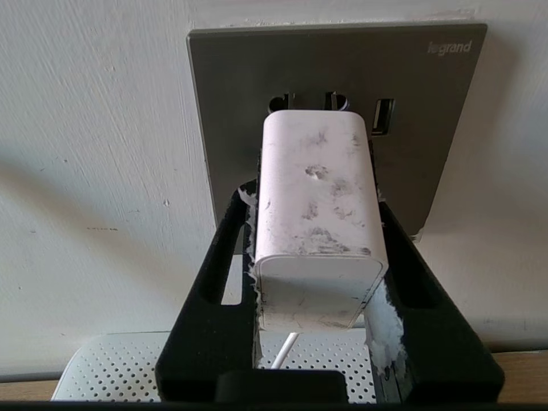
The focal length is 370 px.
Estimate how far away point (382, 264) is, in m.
0.085
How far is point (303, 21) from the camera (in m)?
0.110
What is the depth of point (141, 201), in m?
0.151
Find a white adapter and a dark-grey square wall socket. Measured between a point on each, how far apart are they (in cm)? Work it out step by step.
White adapter: pixel (320, 243), depth ≈ 8.5 cm
Dark-grey square wall socket: pixel (394, 70), depth ≈ 11.2 cm
Gap across the image ≈ 5.6 cm
Depth gap = 11.2 − 8.5 = 2.7 cm
Total distance = √(gap across the image² + depth gap²) = √(5.6² + 2.7²) = 6.2 cm
